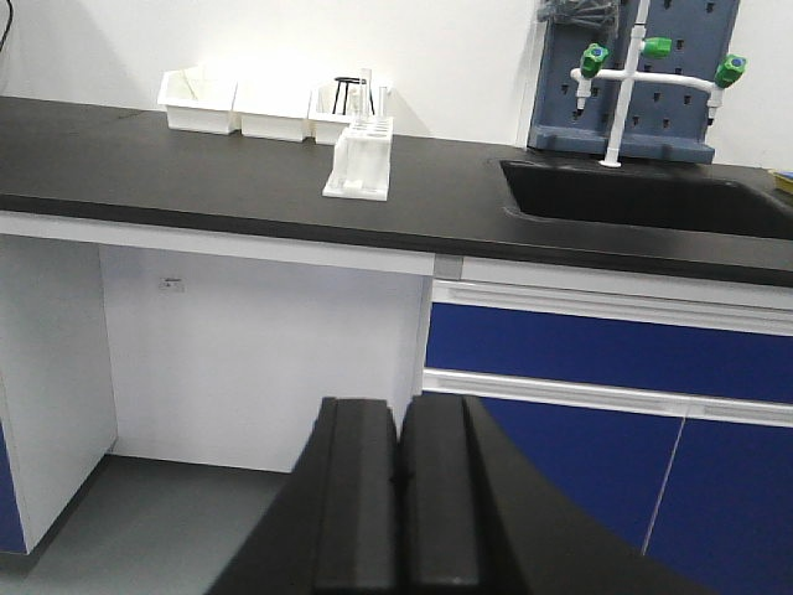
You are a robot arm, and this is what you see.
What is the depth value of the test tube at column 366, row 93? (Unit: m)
It's 1.368m away.
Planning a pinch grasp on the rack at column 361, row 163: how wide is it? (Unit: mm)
I'd estimate 87mm.
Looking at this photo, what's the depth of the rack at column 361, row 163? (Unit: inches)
37.7in.
